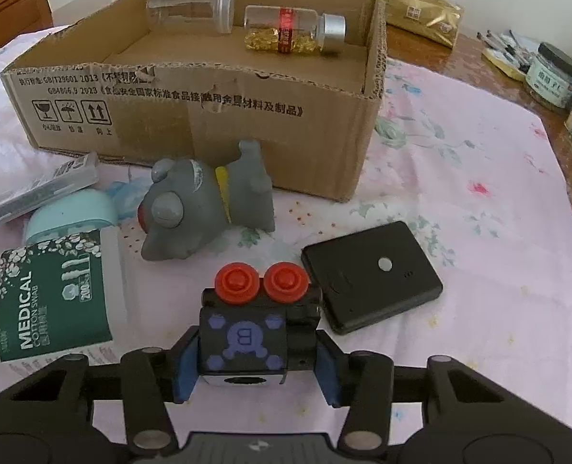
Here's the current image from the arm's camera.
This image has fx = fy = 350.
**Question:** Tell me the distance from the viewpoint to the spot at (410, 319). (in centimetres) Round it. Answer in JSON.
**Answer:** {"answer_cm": 18}

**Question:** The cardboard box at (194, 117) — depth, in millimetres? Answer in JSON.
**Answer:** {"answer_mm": 184}

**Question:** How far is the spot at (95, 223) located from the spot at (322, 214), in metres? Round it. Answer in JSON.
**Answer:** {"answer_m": 0.13}

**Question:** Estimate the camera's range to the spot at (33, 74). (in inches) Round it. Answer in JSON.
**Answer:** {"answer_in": 7}

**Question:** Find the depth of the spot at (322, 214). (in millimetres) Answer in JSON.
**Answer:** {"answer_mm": 211}

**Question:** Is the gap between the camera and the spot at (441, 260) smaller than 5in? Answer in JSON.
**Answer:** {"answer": false}

